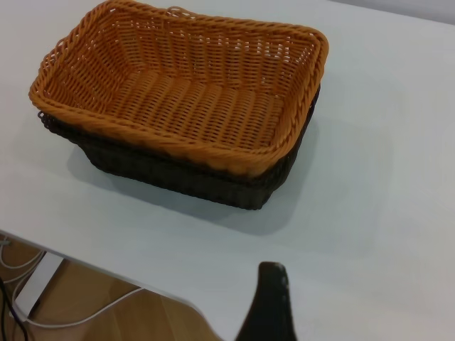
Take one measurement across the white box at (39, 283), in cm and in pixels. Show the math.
Actual span ≈ 5.9 cm
Opposite edges: (30, 277), (45, 287)
Span in the image = √((45 - 30)² + (287 - 277)²) = 18 px
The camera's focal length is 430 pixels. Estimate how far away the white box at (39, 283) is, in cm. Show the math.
Depth = focal length × actual span / span in the image = 430 × 5.9 / 18 = 140.9 cm
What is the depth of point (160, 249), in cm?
50.8
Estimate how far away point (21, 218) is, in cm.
54.2
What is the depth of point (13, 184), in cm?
56.9
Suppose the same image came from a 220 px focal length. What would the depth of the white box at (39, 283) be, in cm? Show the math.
Depth = focal length × actual span / span in the image = 220 × 5.9 / 18 = 72.1 cm
